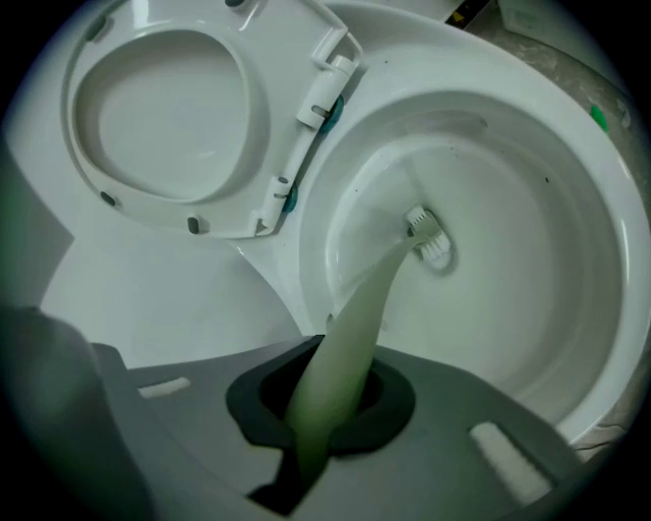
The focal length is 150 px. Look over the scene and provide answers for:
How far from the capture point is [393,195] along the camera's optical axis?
0.219 meters

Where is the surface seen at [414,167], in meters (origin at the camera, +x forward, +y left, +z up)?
(0.172, -0.121, 0.126)

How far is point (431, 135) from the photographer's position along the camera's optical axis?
0.415ft

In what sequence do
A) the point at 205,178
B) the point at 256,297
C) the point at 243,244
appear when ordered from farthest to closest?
the point at 256,297 > the point at 243,244 > the point at 205,178

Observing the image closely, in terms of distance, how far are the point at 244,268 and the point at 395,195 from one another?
766 millimetres

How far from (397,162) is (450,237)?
0.145 meters

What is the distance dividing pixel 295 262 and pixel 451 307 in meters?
0.268

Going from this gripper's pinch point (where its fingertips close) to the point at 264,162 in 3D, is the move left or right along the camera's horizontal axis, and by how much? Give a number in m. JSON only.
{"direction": "left", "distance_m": 0.073}

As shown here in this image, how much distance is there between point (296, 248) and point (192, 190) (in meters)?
0.187

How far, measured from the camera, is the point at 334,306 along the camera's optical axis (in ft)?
0.894

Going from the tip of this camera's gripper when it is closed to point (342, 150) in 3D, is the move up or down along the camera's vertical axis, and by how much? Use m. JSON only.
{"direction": "up", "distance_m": 0.193}

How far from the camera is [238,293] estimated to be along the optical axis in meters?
0.658

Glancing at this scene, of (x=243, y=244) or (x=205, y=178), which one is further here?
(x=243, y=244)

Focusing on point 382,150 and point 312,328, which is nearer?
point 382,150

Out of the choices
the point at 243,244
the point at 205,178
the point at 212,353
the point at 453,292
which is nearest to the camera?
the point at 205,178

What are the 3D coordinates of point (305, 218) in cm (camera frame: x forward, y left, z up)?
(23.5, 3.0, 6.6)

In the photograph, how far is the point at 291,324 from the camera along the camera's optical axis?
70.2 centimetres

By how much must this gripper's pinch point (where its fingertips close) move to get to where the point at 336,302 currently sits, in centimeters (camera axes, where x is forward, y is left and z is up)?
(16.8, -2.8, -2.5)

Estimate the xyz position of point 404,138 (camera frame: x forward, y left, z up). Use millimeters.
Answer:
(150, -100, 152)

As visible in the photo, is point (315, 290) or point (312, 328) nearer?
point (312, 328)

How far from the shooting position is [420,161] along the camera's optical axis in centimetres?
16.1

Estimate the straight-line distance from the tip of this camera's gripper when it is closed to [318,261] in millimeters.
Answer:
175

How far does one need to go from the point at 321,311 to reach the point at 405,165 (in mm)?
258

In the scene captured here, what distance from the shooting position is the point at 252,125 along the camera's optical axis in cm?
12.7

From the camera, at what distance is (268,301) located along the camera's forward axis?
2.335 feet

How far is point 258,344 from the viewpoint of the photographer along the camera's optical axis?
571 millimetres
